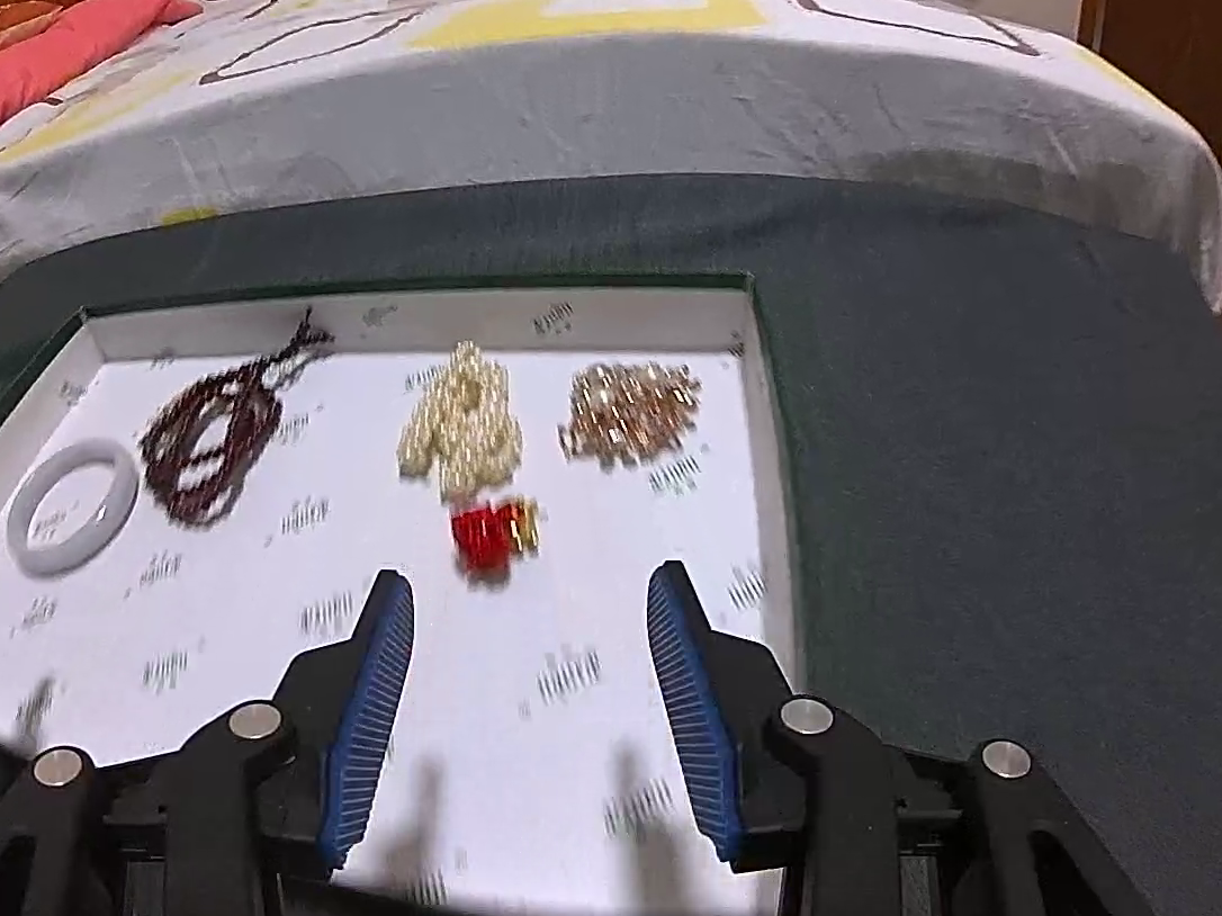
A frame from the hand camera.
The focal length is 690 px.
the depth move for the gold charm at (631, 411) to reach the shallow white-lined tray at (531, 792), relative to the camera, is closer
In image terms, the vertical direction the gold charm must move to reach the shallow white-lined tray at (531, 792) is down.
